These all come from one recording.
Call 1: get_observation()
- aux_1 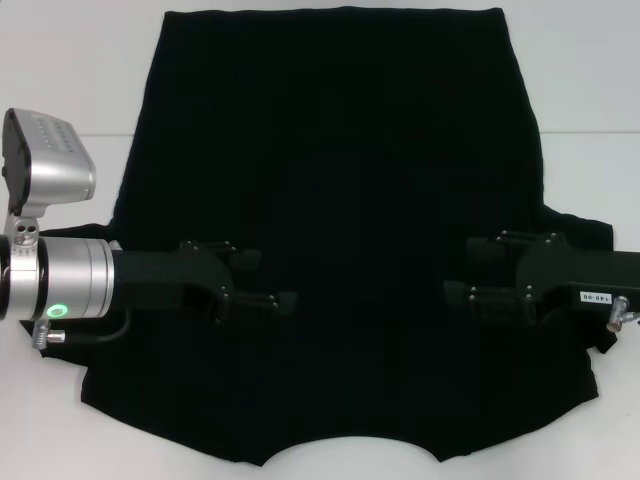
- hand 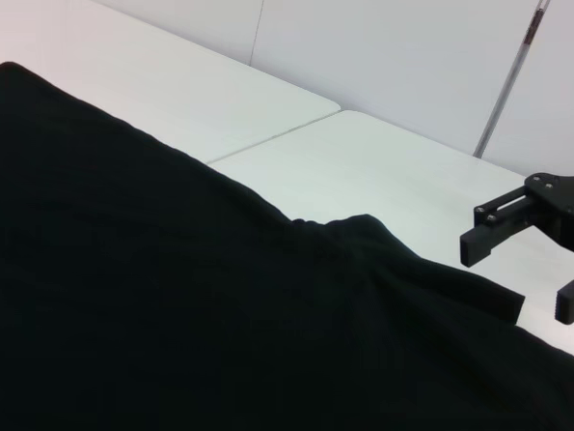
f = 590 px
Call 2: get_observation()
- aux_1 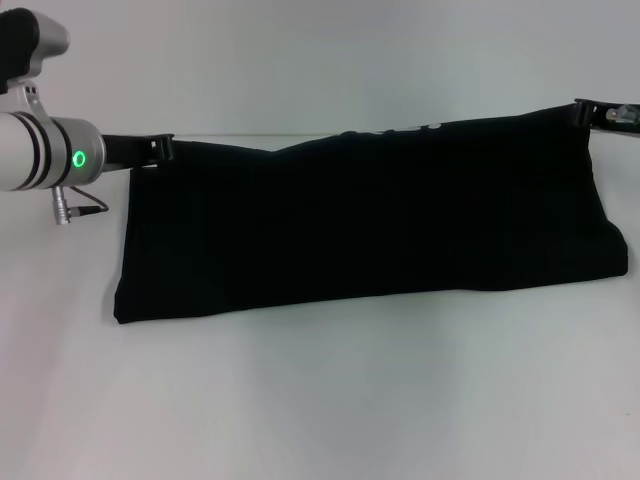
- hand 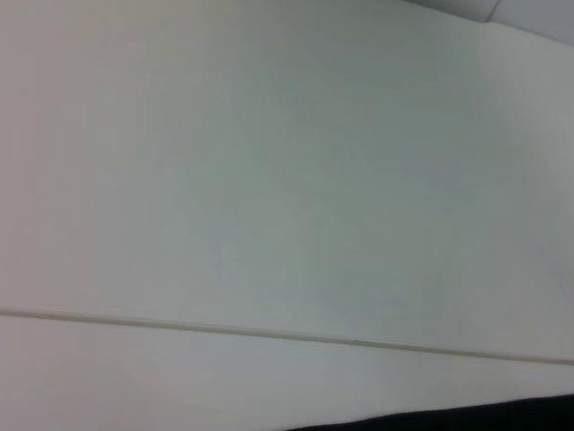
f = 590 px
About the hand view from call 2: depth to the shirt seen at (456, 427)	302 mm
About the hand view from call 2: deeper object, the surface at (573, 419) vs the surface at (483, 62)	the surface at (483, 62)
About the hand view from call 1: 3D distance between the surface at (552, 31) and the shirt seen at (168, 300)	584 mm
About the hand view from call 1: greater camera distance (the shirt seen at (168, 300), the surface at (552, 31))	the surface at (552, 31)
